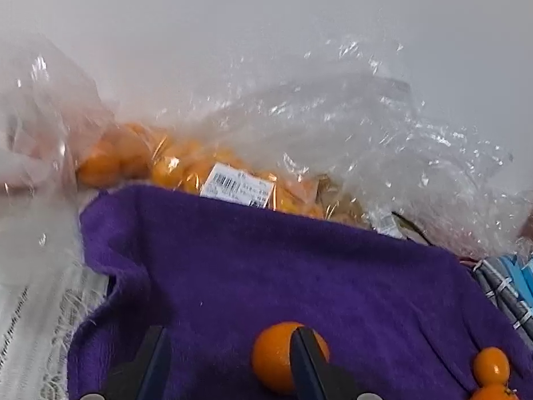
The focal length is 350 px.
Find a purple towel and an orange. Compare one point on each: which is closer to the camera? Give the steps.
Purple towel: pixel (293, 273), depth ≈ 26.6 cm
Orange: pixel (277, 356), depth ≈ 16.6 cm
Comparison: 16.6 < 26.6
Answer: orange
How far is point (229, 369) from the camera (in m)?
0.178
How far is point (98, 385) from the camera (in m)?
0.116
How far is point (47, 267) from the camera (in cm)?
20.0
